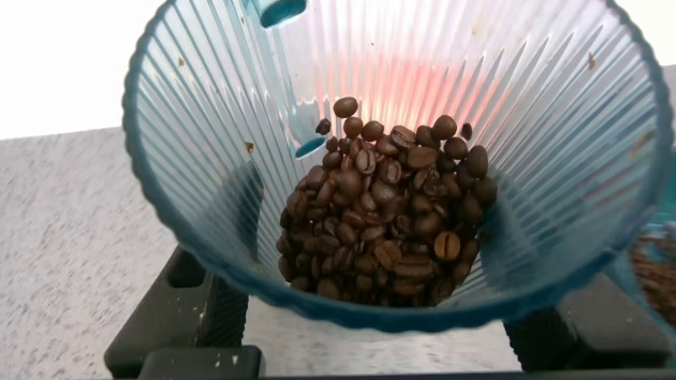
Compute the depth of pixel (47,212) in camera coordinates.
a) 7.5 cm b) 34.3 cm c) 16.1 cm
b
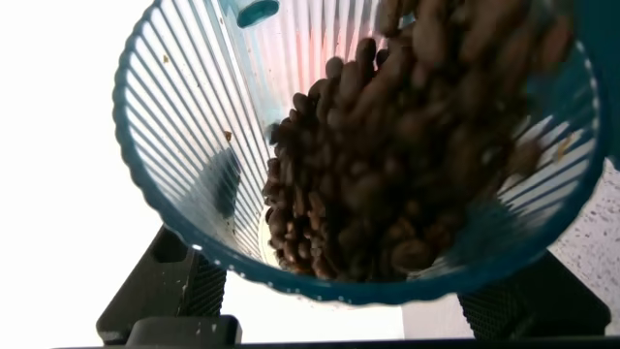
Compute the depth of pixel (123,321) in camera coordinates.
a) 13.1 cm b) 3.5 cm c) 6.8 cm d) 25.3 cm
c
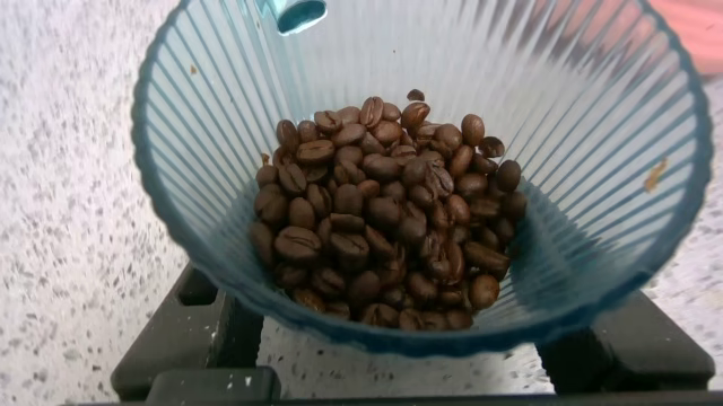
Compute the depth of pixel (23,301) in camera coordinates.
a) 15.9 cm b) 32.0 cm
a
